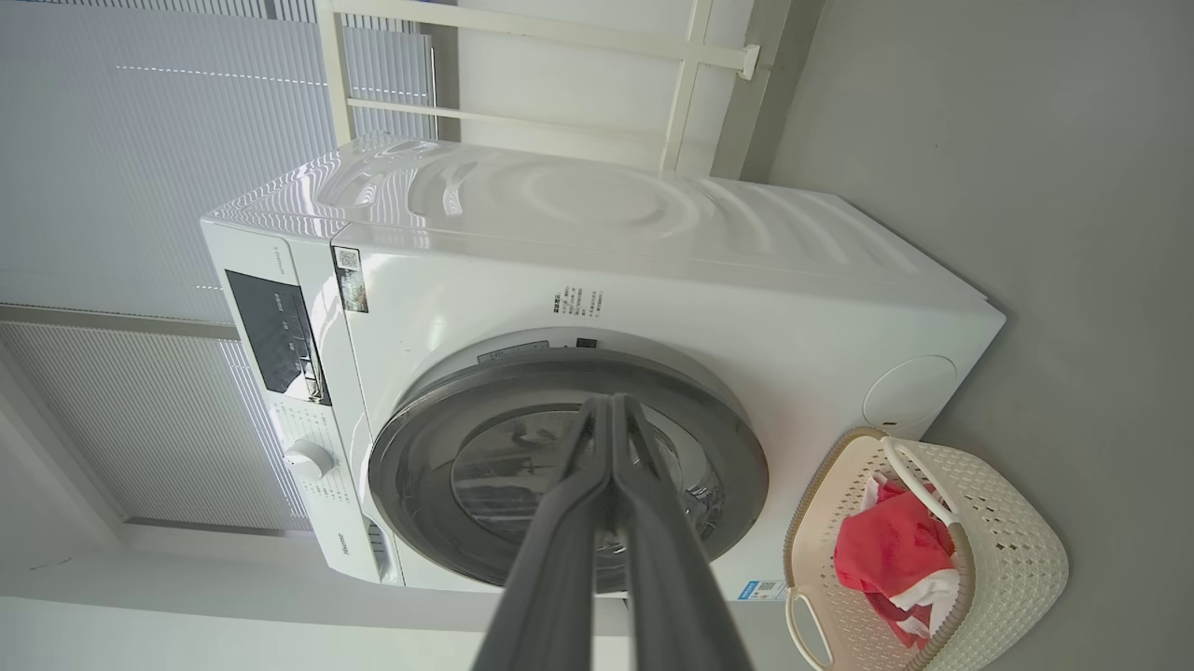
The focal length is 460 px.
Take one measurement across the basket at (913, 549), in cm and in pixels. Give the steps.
Actual span ≈ 29.3 cm
Edges: (785, 549), (1063, 549)
Apparent span = 1063 − 785 = 278 px
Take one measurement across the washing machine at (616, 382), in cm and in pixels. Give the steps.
Actual span ≈ 74.8 cm
Edges: (246, 346), (936, 414)
Apparent span = √((936 − 246)² + (414 − 346)²) = 693 px
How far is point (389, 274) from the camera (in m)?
0.417
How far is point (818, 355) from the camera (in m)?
0.459
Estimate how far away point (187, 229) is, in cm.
131.2
